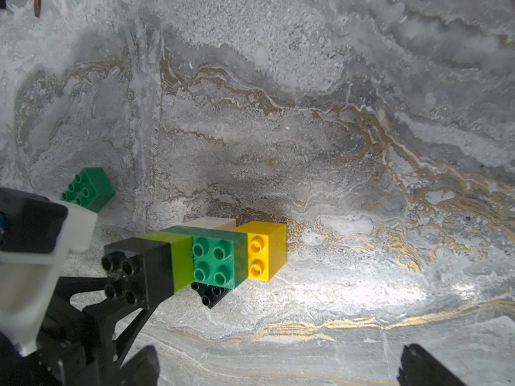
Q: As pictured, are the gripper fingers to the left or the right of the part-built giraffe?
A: Right.
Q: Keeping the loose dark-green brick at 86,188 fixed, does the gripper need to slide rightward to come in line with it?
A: No.
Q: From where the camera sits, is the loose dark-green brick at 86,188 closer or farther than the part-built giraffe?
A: Farther.
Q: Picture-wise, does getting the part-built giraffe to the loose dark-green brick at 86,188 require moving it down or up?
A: Up.
